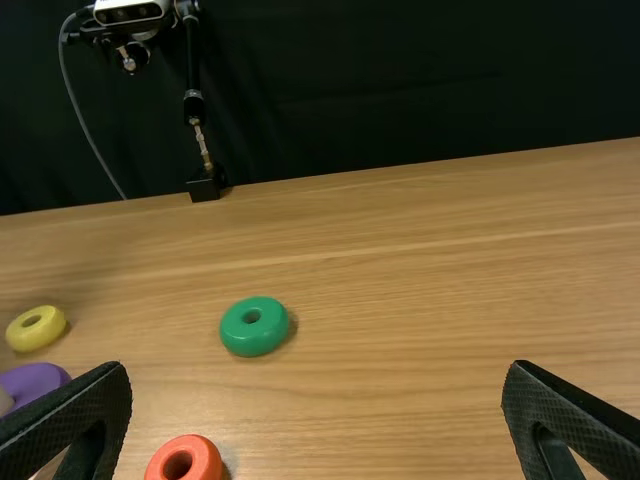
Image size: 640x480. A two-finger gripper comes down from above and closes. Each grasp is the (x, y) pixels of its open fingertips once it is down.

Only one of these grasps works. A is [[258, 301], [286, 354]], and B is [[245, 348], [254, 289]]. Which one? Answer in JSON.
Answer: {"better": "A", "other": "finger_hits_object"}

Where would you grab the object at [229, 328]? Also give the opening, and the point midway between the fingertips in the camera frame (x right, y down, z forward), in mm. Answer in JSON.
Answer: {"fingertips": [[210, 347], [300, 315]], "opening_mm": 79, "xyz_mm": [-48, 76, 329]}

